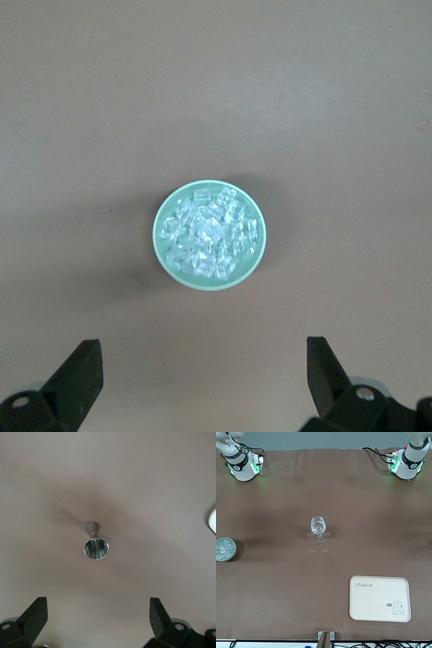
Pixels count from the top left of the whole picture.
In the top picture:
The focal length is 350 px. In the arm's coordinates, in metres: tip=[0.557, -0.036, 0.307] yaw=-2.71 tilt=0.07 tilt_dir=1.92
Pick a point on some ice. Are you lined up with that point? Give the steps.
Ice: pixel (209, 236)
Going straight down, the gripper lands at: (218, 226)
Gap right in the picture ≈ -0.011 m
Gap up in the picture ≈ -0.012 m
Picture right, in the arm's axes = (cos(yaw), sin(yaw)) = (cos(-2.71), sin(-2.71)) = (-0.908, -0.418)
Picture up, in the arm's axes = (-sin(yaw), cos(yaw)) = (0.418, -0.908)
Move = gap right * picture right + gap up * picture up = -0.011 * (-0.908, -0.418) + (-0.012) * (0.418, -0.908) = (0.005, 0.015) m
Target = tip + move = (0.557, -0.036) + (0.005, 0.015) = (0.562, -0.021) m
Length of the move = sqrt(0.005^2 + 0.015^2) = 0.016 m
Lined up (within 0.02 m)? 0.016 < 0.02, so yes
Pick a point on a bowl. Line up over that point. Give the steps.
Bowl: pixel (160, 236)
Going straight down, the gripper lands at: (218, 226)
Gap right in the picture ≈ -0.070 m
Gap up in the picture ≈ -0.011 m
Picture right, in the arm's axes = (cos(yaw), sin(yaw)) = (cos(-2.71), sin(-2.71)) = (-0.908, -0.418)
Picture up, in the arm's axes = (-sin(yaw), cos(yaw)) = (0.418, -0.908)
Move = gap right * picture right + gap up * picture up = -0.070 * (-0.908, -0.418) + (-0.011) * (0.418, -0.908) = (0.059, 0.039) m
Target = tip + move = (0.557, -0.036) + (0.059, 0.039) = (0.616, 0.003) m
Length of the move = sqrt(0.059^2 + 0.039^2) = 0.071 m
Already lined up (within 0.02 m)? 0.071 >= 0.02, so no
